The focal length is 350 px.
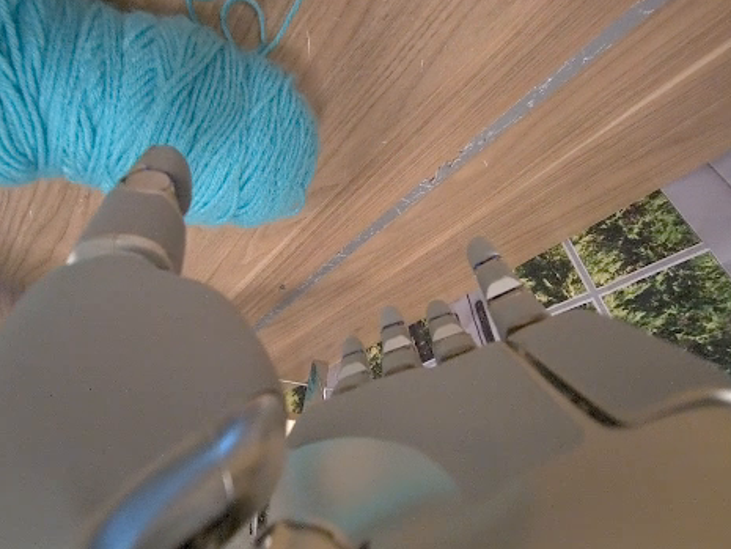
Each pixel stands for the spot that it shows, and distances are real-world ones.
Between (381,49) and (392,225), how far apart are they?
0.607ft

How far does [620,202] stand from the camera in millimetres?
462

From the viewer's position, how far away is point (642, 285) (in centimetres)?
43.7

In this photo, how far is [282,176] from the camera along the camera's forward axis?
220 millimetres

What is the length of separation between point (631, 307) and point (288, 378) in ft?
2.03

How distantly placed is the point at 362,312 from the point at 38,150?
0.45 metres

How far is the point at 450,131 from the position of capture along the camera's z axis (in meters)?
0.33

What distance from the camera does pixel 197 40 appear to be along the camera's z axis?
7.26 inches

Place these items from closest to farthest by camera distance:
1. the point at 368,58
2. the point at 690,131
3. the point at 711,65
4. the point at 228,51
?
the point at 228,51 → the point at 368,58 → the point at 711,65 → the point at 690,131

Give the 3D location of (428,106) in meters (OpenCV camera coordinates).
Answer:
(0.051, -0.128, 0.299)

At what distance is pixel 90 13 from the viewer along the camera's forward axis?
6.45 inches

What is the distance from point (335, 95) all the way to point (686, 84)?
319mm

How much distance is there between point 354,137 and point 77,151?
199 millimetres

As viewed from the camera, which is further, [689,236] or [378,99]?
[689,236]

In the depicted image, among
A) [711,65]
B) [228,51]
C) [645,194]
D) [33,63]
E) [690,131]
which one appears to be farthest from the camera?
[645,194]

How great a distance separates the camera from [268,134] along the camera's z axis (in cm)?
20.6

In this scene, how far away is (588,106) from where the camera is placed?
33.4 centimetres

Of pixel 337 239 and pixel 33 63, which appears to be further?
pixel 337 239

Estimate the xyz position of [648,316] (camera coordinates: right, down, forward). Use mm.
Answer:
(327, 46, 421)

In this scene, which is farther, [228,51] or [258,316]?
[258,316]

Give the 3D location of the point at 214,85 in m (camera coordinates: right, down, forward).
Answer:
(-0.081, -0.092, 0.185)

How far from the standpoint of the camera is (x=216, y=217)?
22.0 cm
